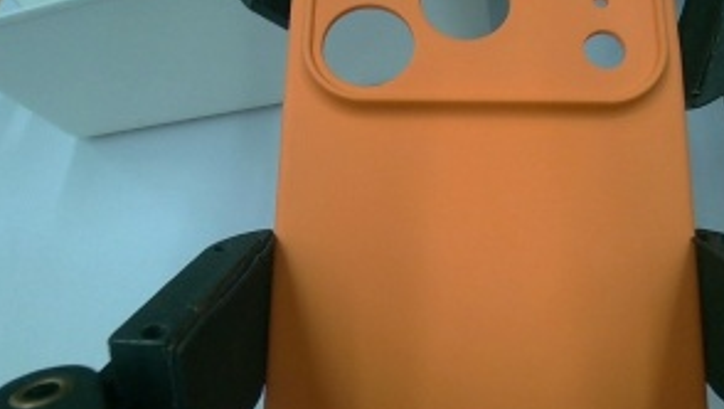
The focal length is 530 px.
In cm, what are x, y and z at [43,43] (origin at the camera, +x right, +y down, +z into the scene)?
(-14.7, -7.5, 26.8)

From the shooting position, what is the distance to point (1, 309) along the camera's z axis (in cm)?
30.7

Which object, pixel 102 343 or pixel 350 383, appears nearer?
pixel 350 383

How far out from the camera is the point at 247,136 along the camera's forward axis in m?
0.30

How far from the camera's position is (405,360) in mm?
79

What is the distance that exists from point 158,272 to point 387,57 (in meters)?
0.16

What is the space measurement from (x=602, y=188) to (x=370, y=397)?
0.158 feet

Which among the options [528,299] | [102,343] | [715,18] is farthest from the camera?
[102,343]

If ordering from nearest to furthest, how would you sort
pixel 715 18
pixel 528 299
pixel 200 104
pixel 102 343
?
pixel 528 299 < pixel 715 18 < pixel 102 343 < pixel 200 104

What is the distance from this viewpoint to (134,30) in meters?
0.26

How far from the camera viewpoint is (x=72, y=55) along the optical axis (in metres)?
0.28

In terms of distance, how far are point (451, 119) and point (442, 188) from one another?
1.2 centimetres

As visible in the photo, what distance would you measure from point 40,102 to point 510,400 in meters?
0.32

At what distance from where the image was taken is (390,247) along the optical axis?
8.3 cm

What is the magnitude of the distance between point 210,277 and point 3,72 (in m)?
0.27

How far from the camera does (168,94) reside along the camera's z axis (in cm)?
29.8

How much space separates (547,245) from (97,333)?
0.853 ft

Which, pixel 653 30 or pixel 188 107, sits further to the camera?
pixel 188 107

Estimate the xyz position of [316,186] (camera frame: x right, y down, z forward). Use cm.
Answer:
(-0.7, -0.3, 8.7)

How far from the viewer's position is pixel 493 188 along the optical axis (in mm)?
83

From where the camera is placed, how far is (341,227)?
0.09 meters

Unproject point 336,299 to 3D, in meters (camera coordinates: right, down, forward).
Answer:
(-0.004, 0.015, 0.082)

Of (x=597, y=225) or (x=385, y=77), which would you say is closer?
(x=597, y=225)
